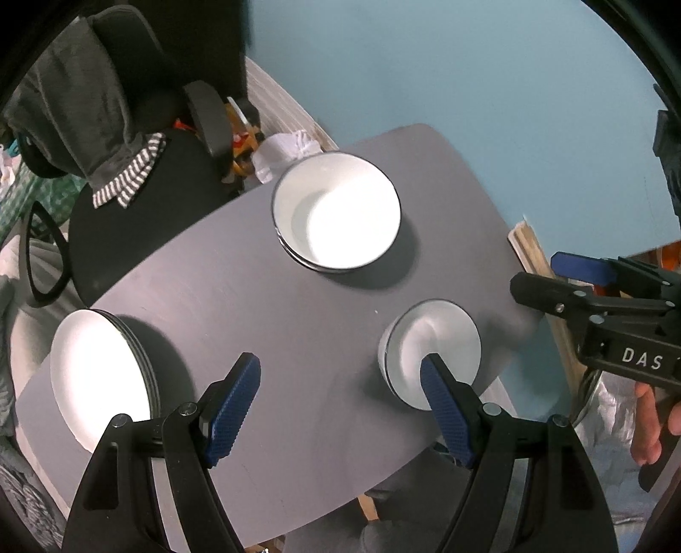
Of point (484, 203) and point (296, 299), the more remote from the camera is point (484, 203).
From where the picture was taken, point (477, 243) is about 32.6 cm away.
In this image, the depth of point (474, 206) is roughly 33.6 cm.
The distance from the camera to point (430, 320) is 27.7 cm.
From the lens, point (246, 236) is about 27.0 cm away.
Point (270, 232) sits 27.5 cm from the camera.
